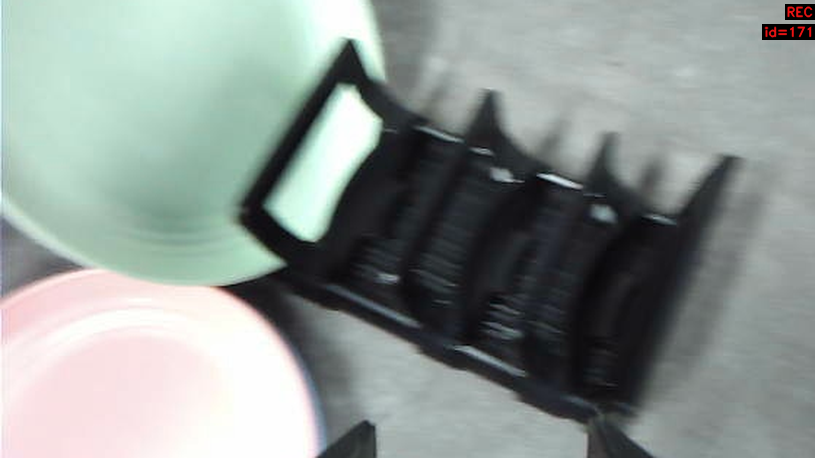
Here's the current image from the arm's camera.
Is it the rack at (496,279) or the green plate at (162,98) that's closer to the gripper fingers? rack
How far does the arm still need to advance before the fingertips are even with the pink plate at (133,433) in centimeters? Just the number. 17.5
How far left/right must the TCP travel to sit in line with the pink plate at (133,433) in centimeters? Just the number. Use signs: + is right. -17.1
